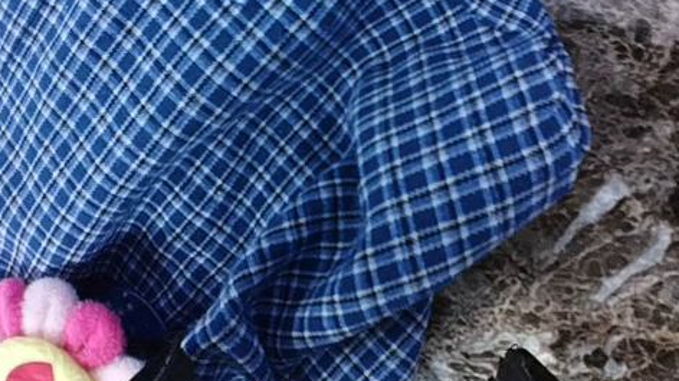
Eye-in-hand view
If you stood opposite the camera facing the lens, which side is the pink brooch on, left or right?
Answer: right
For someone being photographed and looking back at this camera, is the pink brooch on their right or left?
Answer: right
